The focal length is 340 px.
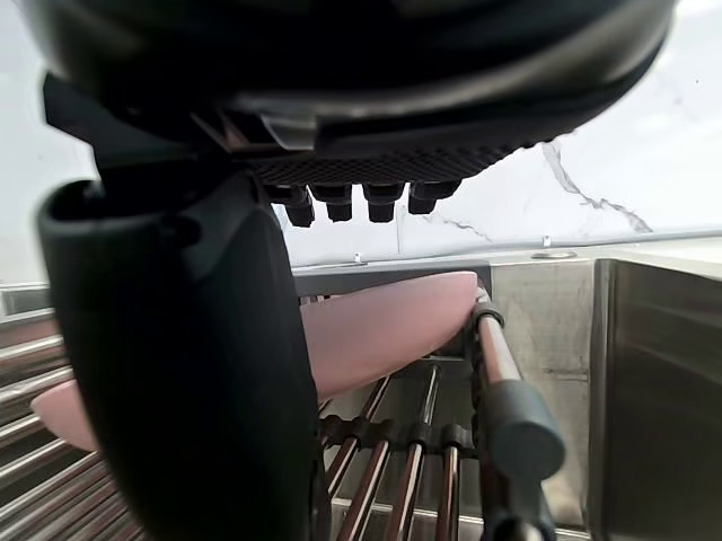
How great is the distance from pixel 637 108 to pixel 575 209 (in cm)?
10.2

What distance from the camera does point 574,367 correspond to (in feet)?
0.80

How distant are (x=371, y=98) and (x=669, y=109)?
15.63 inches

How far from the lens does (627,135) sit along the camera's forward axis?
0.32 m

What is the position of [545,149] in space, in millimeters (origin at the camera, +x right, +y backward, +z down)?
(173, -337, -126)

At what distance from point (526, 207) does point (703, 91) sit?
0.579 feet

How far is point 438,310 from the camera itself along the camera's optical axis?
0.435ft

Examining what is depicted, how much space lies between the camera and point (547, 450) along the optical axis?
5.5cm

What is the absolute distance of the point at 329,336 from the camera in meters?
0.12

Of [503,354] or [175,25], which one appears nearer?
[175,25]

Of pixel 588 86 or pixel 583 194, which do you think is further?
pixel 583 194

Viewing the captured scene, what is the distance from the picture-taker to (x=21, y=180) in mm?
549

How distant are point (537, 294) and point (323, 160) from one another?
207mm

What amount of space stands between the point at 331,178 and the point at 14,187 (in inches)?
30.43

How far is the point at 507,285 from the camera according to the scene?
0.23 m

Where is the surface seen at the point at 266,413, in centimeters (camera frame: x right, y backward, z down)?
(-1.8, -6.0, 2.4)

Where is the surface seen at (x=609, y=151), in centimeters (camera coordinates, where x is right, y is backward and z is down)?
(22.8, -32.4, -12.0)

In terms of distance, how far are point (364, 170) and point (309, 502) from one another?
0.07m

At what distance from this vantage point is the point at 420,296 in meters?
0.13

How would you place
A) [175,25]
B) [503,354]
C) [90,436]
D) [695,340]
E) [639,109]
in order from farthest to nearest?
[639,109], [695,340], [90,436], [503,354], [175,25]

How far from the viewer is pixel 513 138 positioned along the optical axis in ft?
0.19

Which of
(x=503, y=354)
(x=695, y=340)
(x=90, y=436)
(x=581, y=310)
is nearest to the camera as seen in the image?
(x=503, y=354)

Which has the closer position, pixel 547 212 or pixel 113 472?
pixel 113 472
